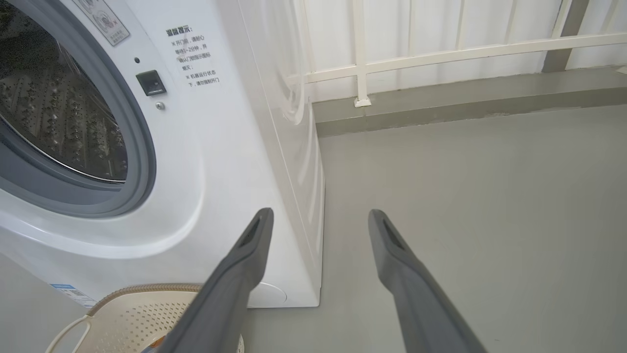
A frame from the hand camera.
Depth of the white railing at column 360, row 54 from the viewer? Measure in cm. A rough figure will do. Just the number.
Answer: 91
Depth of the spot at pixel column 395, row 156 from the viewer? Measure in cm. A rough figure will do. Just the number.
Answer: 84
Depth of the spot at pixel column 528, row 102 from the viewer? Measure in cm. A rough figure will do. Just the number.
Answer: 88
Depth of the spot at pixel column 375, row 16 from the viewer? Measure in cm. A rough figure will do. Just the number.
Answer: 88
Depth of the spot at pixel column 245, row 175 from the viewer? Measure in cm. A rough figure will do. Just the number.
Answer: 27
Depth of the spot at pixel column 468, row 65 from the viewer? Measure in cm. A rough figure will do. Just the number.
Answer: 103
